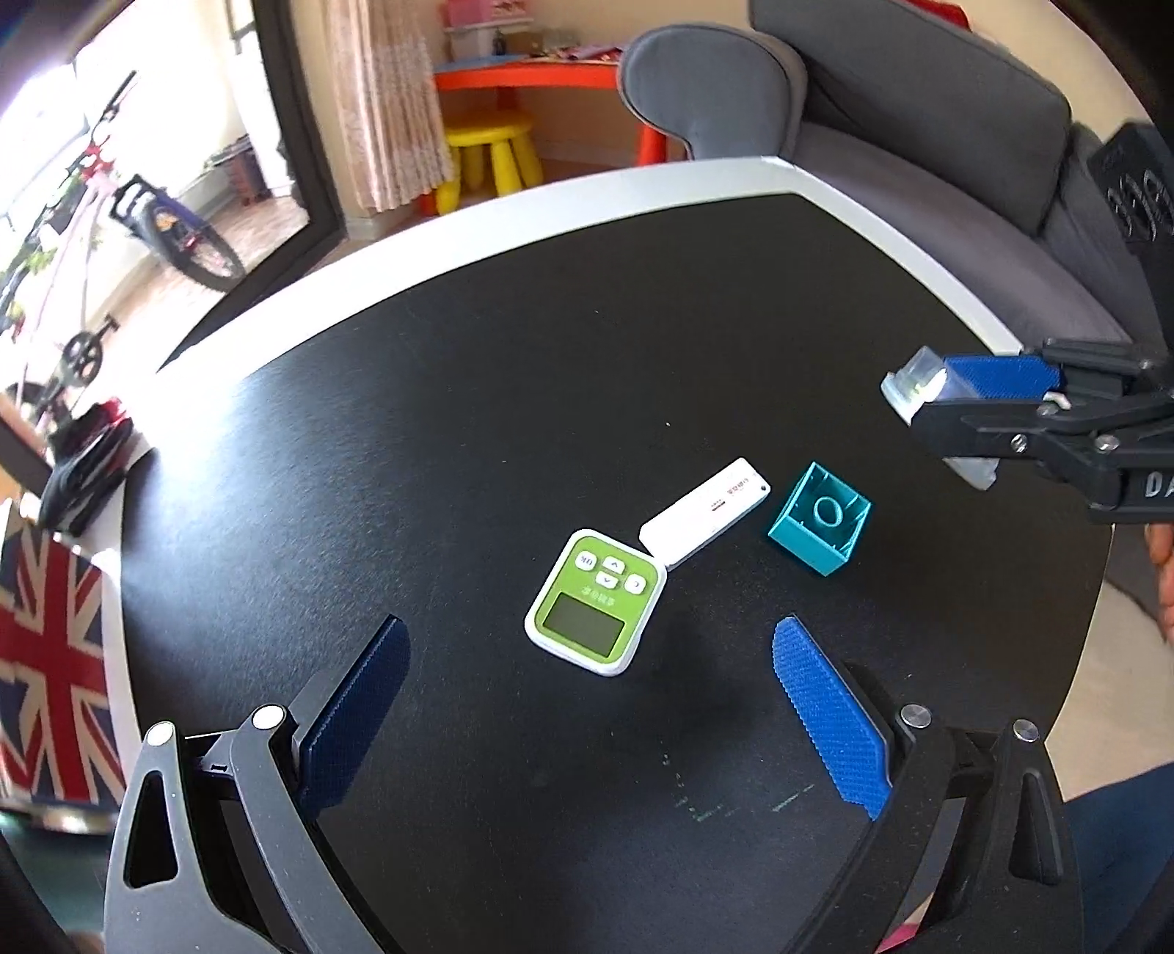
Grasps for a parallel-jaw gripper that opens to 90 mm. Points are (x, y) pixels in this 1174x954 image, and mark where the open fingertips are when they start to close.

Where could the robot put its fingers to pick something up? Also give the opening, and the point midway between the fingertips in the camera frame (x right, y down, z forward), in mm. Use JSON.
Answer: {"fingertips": [[759, 491], [859, 564]], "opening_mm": 54, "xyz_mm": [91, 12, 173]}

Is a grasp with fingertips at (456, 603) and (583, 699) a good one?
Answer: No

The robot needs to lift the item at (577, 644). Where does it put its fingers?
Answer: [[629, 512], [707, 581]]

